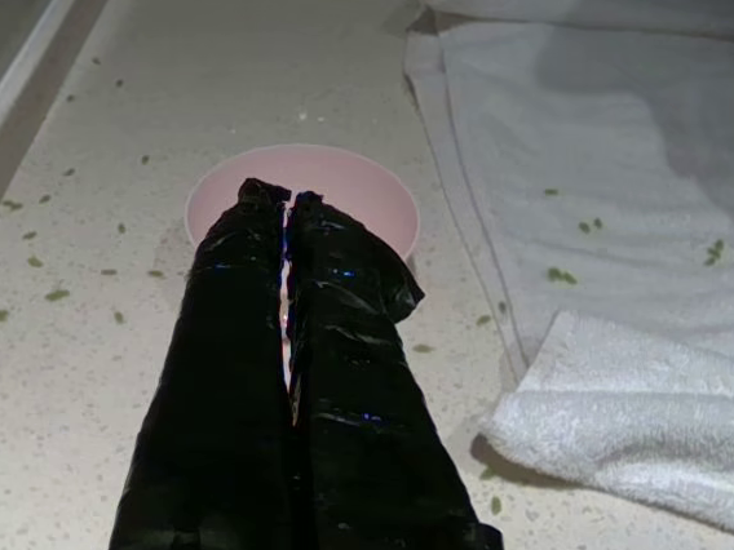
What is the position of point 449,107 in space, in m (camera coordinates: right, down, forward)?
(0.050, -0.109, 0.587)

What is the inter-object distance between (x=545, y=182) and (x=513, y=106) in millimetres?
78

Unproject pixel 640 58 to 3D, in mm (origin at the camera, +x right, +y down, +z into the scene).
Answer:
(180, -147, 636)

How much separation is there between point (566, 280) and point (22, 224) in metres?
0.299

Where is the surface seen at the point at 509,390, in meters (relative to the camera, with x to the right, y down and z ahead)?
(0.063, 0.055, 0.418)

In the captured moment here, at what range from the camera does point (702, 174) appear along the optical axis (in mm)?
551

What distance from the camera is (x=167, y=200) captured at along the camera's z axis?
0.494 meters

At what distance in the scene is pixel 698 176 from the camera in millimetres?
549

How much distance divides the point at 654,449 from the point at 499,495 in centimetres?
6.3

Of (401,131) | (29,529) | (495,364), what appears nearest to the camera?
(29,529)

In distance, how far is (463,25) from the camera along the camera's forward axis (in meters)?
0.655

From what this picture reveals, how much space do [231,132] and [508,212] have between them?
18.0 cm

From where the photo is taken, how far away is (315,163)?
1.551ft

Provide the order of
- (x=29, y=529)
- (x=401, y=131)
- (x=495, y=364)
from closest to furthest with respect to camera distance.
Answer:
(x=29, y=529)
(x=495, y=364)
(x=401, y=131)

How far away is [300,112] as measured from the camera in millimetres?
577

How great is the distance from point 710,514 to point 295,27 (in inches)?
17.51

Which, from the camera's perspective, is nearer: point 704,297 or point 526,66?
point 704,297

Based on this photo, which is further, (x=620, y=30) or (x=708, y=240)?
(x=620, y=30)

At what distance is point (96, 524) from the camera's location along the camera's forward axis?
33.4cm

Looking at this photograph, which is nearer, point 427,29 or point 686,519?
point 686,519

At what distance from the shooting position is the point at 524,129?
57.4cm

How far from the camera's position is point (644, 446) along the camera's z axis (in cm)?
37.0

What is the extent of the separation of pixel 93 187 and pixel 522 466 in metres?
0.289
